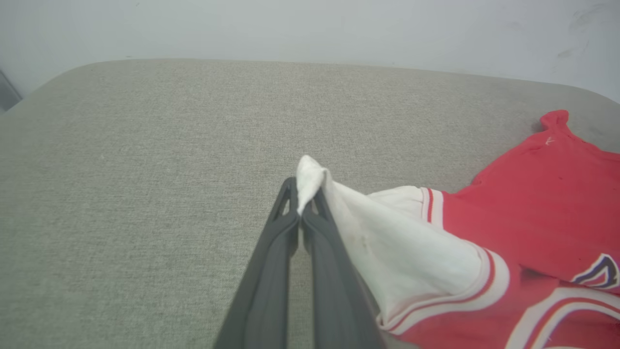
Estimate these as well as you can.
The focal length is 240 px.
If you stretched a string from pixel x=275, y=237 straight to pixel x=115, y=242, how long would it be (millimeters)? about 165 millimeters
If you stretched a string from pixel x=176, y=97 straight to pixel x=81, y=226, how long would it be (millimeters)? about 180 millimeters
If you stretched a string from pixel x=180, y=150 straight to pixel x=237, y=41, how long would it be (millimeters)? about 406 millimeters
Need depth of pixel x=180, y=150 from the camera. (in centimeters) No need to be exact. about 23 centimeters
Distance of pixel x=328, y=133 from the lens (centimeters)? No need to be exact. about 26 centimeters
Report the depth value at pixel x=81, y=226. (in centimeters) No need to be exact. about 17 centimeters
